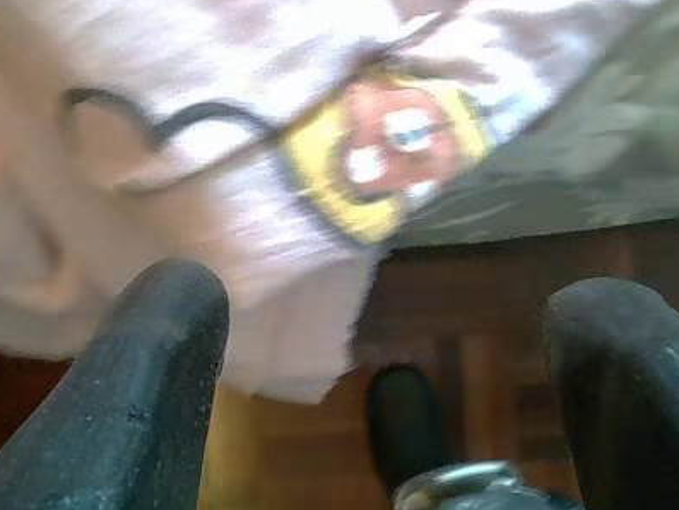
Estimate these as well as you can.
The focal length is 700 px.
The depth of the point at (626,52) is 25.8 cm.
In the real scene, the point at (247,276) and the point at (226,178) are separated by 2.8 cm, point to point.
Straight-line distance, the point at (611,418) to the point at (623,372): 0.7 cm.
